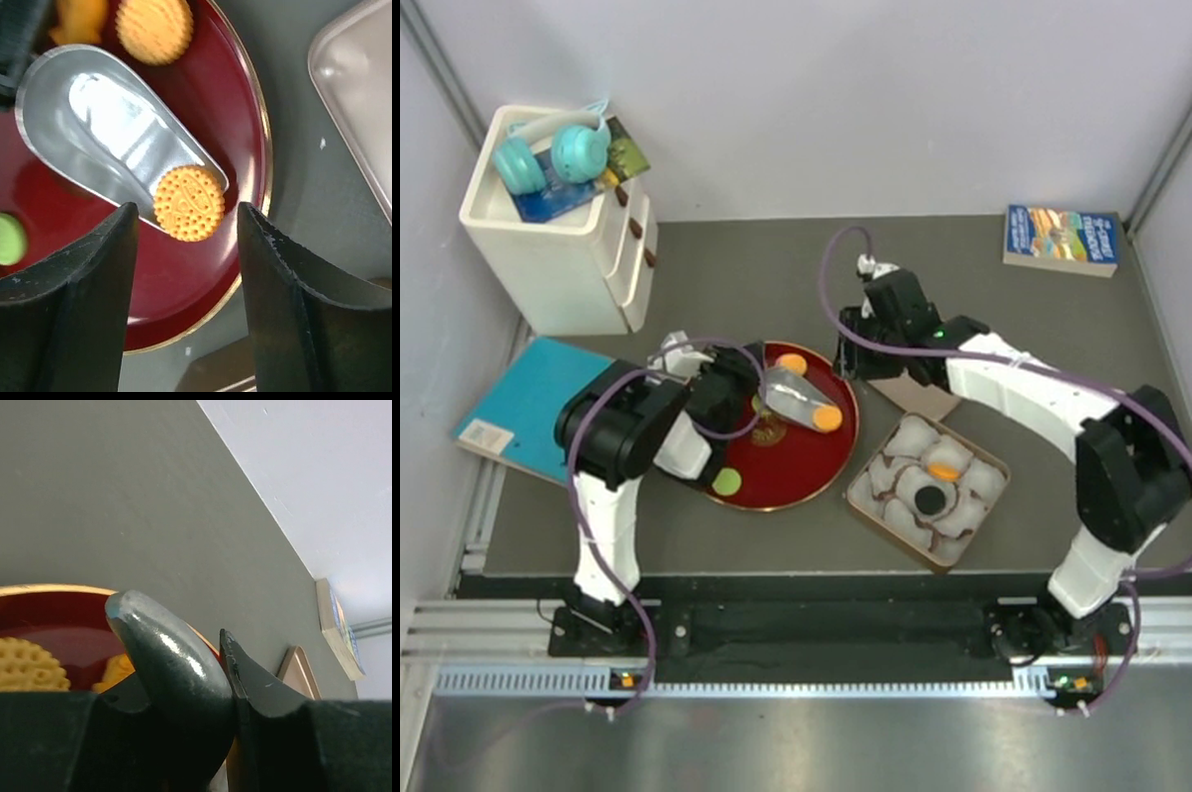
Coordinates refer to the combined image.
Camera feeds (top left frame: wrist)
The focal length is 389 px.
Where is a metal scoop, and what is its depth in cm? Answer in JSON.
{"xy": [113, 134], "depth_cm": 25.4}
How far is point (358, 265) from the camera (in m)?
0.240
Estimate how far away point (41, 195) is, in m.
0.316
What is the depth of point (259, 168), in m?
0.246
